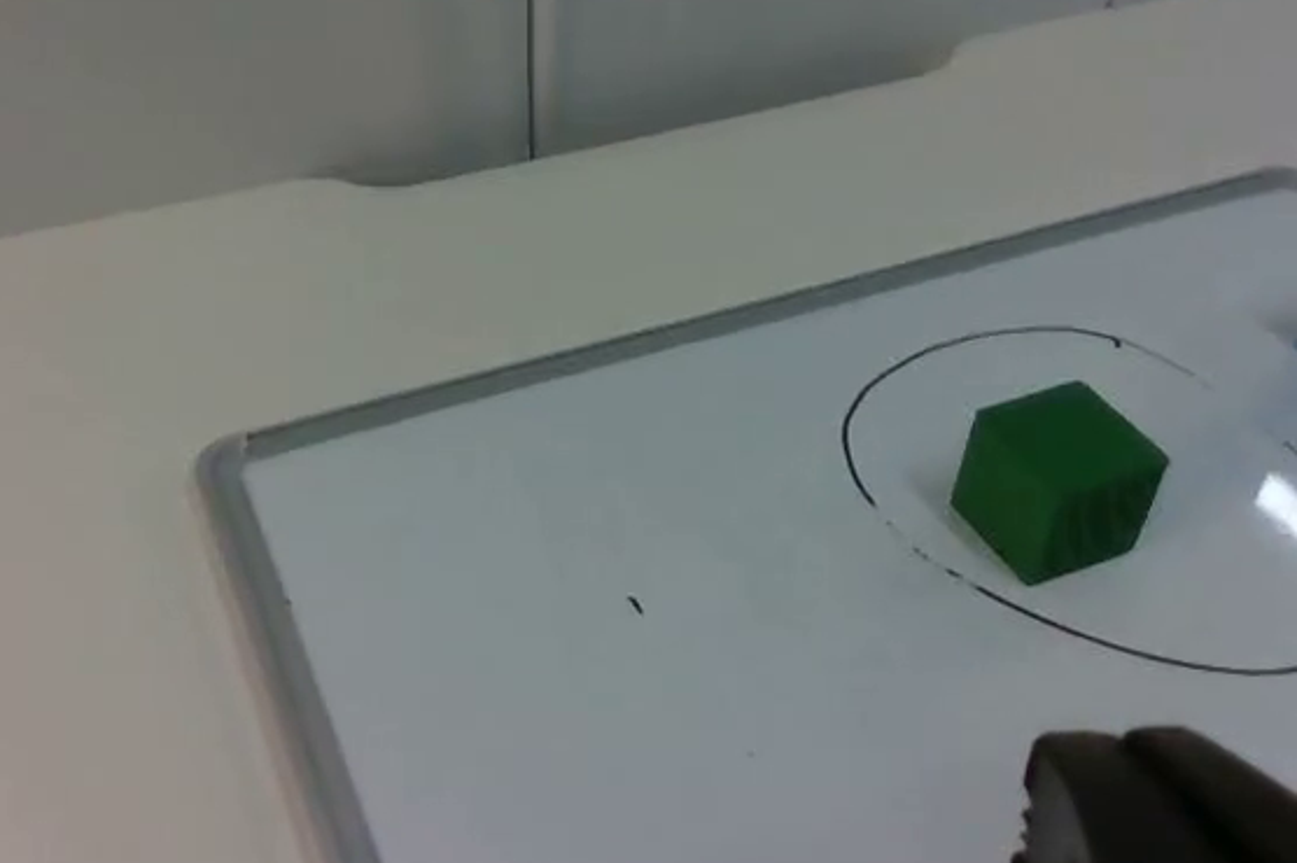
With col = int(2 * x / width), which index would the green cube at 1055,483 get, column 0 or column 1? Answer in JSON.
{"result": "column 1"}
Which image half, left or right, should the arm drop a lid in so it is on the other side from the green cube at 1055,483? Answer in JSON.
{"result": "left"}
